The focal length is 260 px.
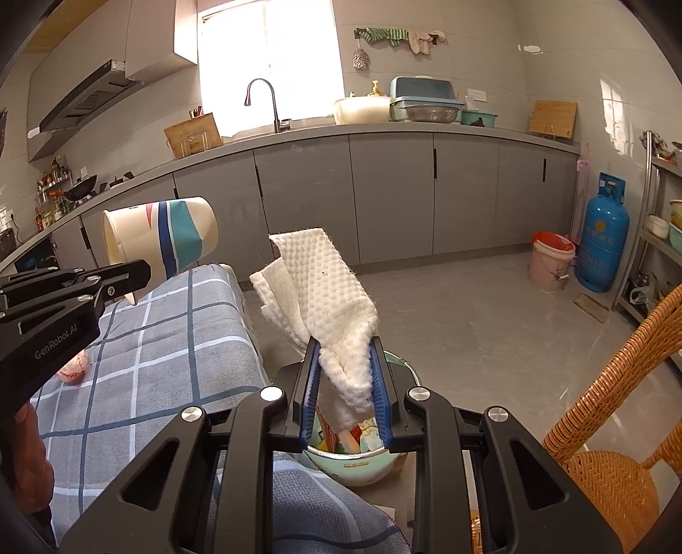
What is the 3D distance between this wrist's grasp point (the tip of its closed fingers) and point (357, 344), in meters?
0.02

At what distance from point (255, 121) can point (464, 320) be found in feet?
5.34

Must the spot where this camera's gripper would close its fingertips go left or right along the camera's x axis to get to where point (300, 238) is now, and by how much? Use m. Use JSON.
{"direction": "left", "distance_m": 0.023}

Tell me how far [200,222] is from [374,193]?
1094mm

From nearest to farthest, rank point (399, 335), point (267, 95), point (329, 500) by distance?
1. point (329, 500)
2. point (399, 335)
3. point (267, 95)

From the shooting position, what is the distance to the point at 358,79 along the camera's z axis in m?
1.31

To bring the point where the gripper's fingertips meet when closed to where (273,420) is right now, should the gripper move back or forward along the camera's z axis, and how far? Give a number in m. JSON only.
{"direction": "back", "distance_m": 0.061}

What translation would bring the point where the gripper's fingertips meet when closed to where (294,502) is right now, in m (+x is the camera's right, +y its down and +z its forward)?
(-0.040, 0.150, 0.030)

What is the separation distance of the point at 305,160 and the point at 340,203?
257 mm

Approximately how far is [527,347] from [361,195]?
986 millimetres

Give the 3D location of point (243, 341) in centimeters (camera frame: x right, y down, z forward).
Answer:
(-14.2, 9.0, 35.7)

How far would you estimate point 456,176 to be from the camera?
1158 millimetres

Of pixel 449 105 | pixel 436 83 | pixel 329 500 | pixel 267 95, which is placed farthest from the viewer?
pixel 267 95

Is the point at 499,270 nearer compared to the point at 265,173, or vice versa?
the point at 265,173

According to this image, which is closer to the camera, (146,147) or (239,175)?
(239,175)

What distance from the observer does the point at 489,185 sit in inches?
46.94

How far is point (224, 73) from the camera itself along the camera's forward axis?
118.6cm

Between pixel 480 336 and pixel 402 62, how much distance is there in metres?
1.70

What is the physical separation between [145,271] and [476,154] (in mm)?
1411

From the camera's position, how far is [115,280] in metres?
0.11

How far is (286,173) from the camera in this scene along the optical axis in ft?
3.57

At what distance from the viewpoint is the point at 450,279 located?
1287 mm

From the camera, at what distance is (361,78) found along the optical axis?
4.298 feet

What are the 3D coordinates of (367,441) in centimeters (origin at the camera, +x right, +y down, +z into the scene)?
(4.5, 27.8, 39.0)

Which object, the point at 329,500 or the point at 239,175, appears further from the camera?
the point at 239,175

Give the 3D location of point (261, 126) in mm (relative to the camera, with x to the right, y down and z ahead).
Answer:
(-505, -973, 1413)

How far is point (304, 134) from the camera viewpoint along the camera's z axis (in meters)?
1.00
